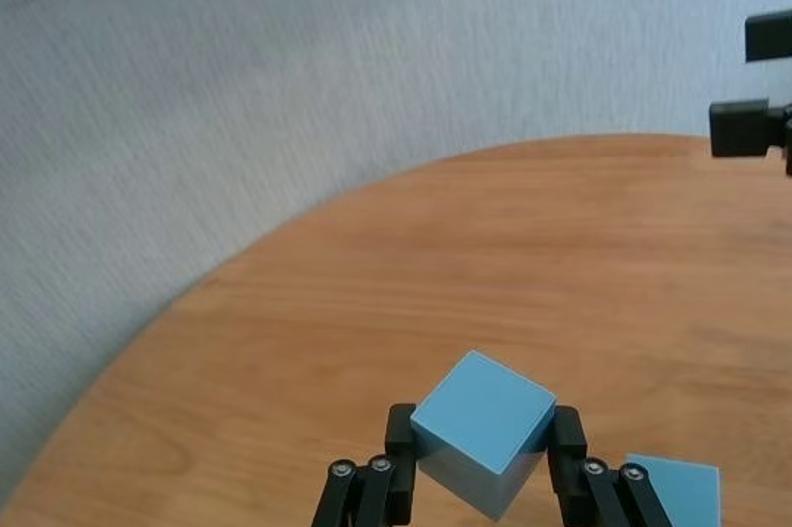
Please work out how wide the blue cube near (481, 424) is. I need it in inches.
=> About 1.5 in.
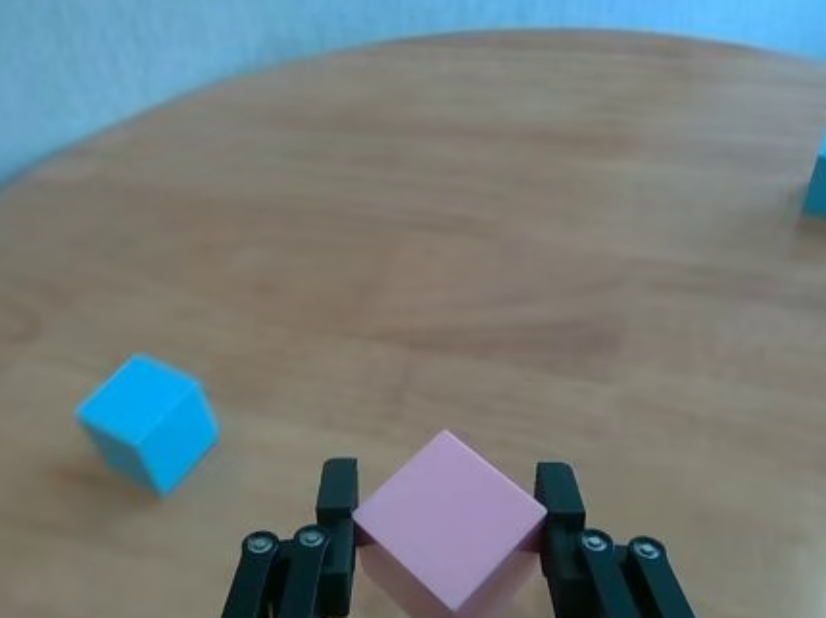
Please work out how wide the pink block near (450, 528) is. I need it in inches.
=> About 1.5 in.
